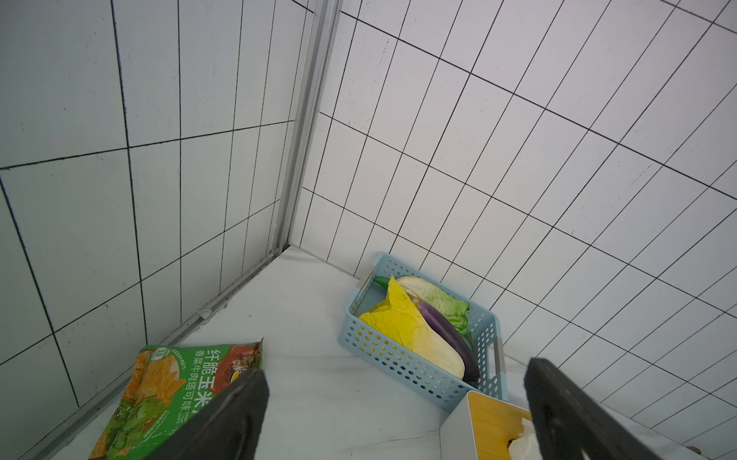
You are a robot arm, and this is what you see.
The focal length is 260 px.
<question>In an unaltered print of this photo, which half, left or right, should you tell a friend to check for the part of the green snack bag at (177, 379)?</question>
<answer>left</answer>
<question>Which image half, right or left, should the arm drop a lid in so it shares a side with the part of the green snack bag at (177, 379)?</question>
<answer>left</answer>
